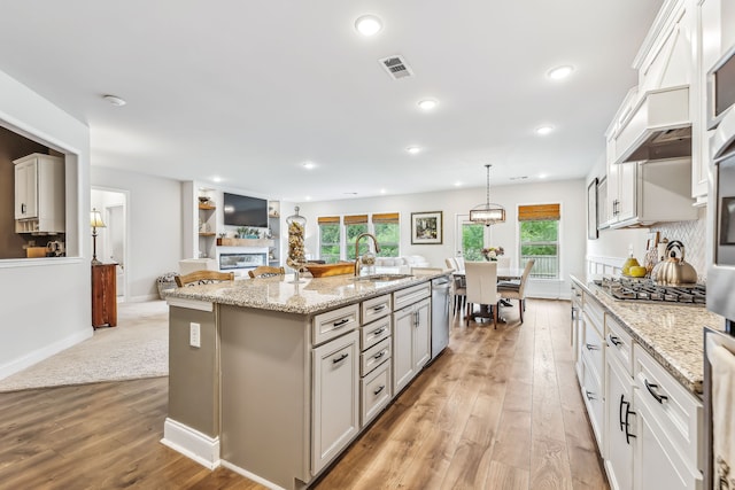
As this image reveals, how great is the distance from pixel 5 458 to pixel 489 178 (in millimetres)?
7252

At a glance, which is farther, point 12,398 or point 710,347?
point 12,398

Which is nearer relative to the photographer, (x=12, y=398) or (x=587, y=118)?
(x=12, y=398)

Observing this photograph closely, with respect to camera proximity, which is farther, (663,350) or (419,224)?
(419,224)

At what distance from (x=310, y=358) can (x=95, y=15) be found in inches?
95.5

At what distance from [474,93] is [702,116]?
1867mm

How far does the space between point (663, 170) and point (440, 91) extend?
1.77 metres

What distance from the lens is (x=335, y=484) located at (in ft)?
5.39

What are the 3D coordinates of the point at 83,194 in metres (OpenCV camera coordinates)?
(-3.34, -0.59, 3.91)

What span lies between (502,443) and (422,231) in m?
6.92

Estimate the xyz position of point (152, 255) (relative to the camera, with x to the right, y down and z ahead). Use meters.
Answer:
(-4.35, 0.21, 6.73)

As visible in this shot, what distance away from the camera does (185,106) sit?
333 cm

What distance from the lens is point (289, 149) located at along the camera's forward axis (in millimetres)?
4848

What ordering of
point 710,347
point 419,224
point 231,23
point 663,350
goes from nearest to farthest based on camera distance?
point 710,347 < point 663,350 < point 231,23 < point 419,224

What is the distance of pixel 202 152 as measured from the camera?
498 centimetres

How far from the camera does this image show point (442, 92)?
9.93 ft

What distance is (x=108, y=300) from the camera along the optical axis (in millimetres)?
4570

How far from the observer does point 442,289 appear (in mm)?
3512

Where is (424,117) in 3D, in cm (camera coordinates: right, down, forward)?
(62, -139, 362)

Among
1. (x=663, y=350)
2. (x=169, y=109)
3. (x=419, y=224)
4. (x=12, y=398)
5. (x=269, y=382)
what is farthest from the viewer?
(x=419, y=224)

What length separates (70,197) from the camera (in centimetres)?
385

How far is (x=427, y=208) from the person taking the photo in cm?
867

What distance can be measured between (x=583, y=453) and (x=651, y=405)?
114 centimetres
